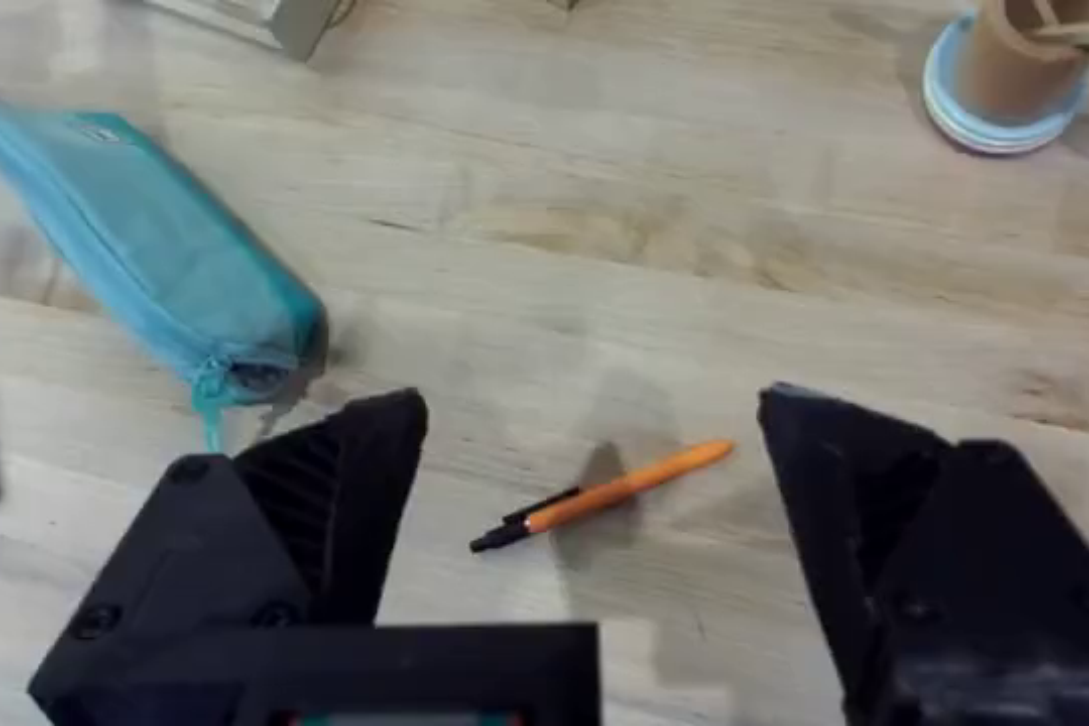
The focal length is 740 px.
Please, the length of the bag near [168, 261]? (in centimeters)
~20.8 cm
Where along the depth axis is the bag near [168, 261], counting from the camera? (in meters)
~0.364 m
